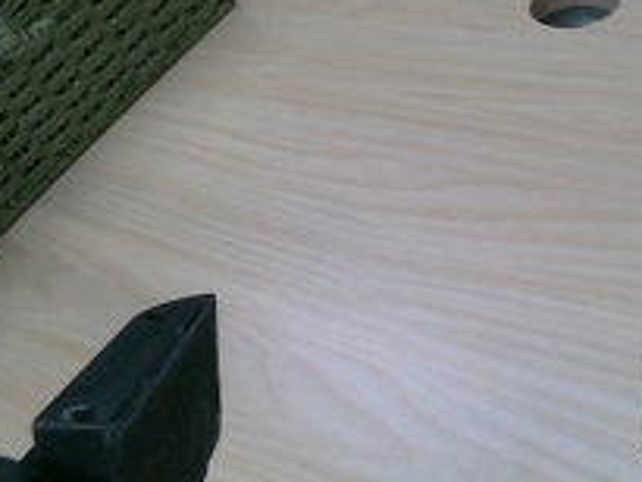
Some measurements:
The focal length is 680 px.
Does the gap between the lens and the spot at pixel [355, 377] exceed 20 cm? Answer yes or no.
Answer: yes
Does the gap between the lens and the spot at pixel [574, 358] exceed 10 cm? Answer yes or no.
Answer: yes
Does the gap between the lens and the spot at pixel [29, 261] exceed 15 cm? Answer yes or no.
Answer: yes
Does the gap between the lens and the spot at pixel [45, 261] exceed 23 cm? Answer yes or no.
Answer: yes
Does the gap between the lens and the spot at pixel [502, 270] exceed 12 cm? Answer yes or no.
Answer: yes
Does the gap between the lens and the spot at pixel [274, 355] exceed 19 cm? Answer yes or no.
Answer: yes
